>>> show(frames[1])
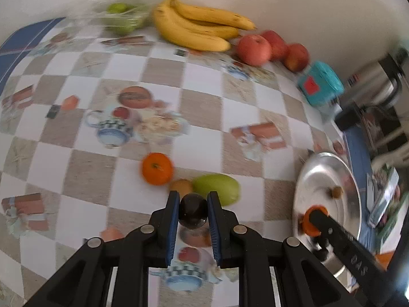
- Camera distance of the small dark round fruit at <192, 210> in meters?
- 0.115 m.
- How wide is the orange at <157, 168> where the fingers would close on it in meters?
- 0.036 m.
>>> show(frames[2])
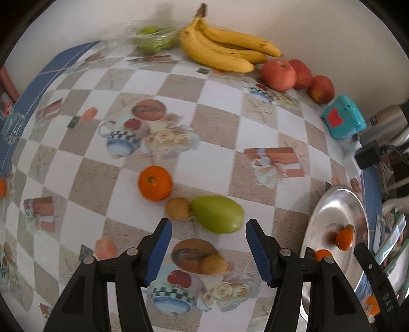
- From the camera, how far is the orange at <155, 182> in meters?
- 0.145 m.
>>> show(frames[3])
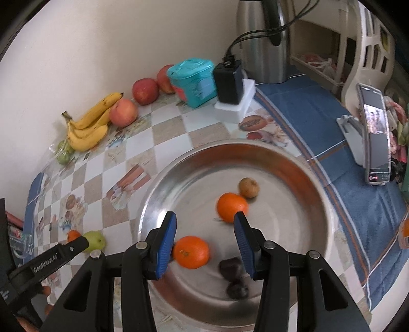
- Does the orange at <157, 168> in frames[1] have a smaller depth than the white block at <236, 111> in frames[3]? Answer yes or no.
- Yes.
